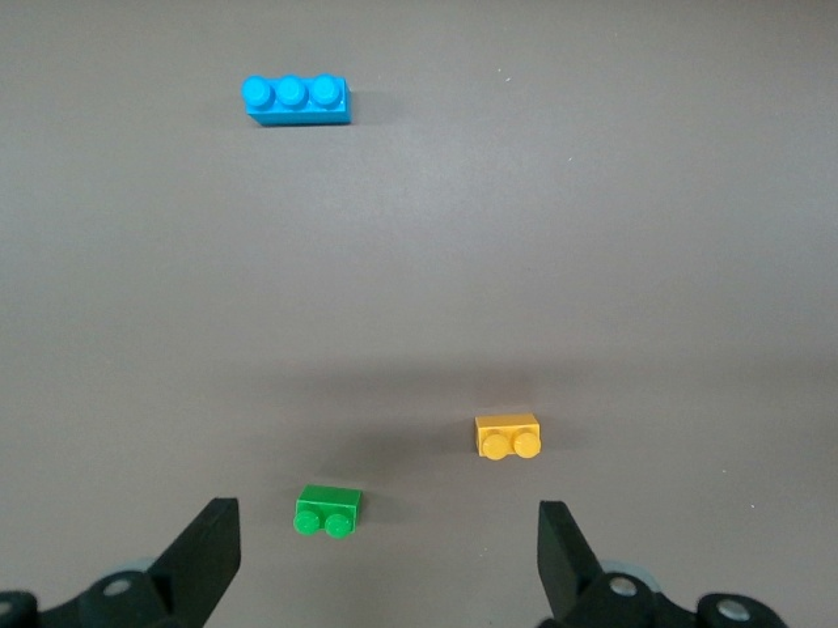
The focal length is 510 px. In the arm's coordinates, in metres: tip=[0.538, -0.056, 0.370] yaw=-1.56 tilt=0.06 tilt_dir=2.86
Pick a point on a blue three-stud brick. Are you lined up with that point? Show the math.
Blue three-stud brick: at (297, 100)
Spot straight below the gripper: (420, 325)
Offset right in the picture ≈ -0.108 m
Offset up in the picture ≈ 0.220 m
Picture right, in the arm's axes = (cos(yaw), sin(yaw)) = (cos(-1.56), sin(-1.56)) = (0.011, -1.000)
Picture up, in the arm's axes = (-sin(yaw), cos(yaw)) = (1.000, 0.011)
Move = offset right × picture right + offset up × picture up = -0.108 × (0.011, -1.000) + 0.220 × (1.000, 0.011) = (0.219, 0.110) m
Target = tip + move = (0.538, -0.056) + (0.219, 0.110) = (0.757, 0.054) m
Length of the move = √(0.219² + 0.110²) = 0.245 m
Lined up (within 0.02 m)? 0.245 ≥ 0.02, so no
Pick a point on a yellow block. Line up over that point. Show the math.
Yellow block: at (510, 436)
Spot straight below the gripper: (420, 325)
Offset right in the picture ≈ 0.090 m
Offset up in the picture ≈ -0.108 m
Picture right, in the arm's axes = (cos(yaw), sin(yaw)) = (cos(-1.56), sin(-1.56)) = (0.011, -1.000)
Picture up, in the arm's axes = (-sin(yaw), cos(yaw)) = (1.000, 0.011)
Move = offset right × picture right + offset up × picture up = 0.090 × (0.011, -1.000) + (-0.108) × (1.000, 0.011) = (-0.107, -0.091) m
Target = tip + move = (0.538, -0.056) + (-0.107, -0.091) = (0.431, -0.147) m
Length of the move = √((-0.107)² + (-0.091)²) = 0.140 m
Lined up before moving (within 0.02 m)? 0.140 ≥ 0.02, so no
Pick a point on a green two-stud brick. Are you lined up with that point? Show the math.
Green two-stud brick: at (329, 512)
Spot straight below the gripper: (420, 325)
Offset right in the picture ≈ -0.096 m
Offset up in the picture ≈ -0.187 m
Picture right, in the arm's axes = (cos(yaw), sin(yaw)) = (cos(-1.56), sin(-1.56)) = (0.011, -1.000)
Picture up, in the arm's axes = (-sin(yaw), cos(yaw)) = (1.000, 0.011)
Move = offset right × picture right + offset up × picture up = -0.096 × (0.011, -1.000) + (-0.187) × (1.000, 0.011) = (-0.188, 0.094) m
Target = tip + move = (0.538, -0.056) + (-0.188, 0.094) = (0.350, 0.038) m
Length of the move = √((-0.188)² + 0.094²) = 0.210 m
Lined up (within 0.02 m)? 0.210 ≥ 0.02, so no
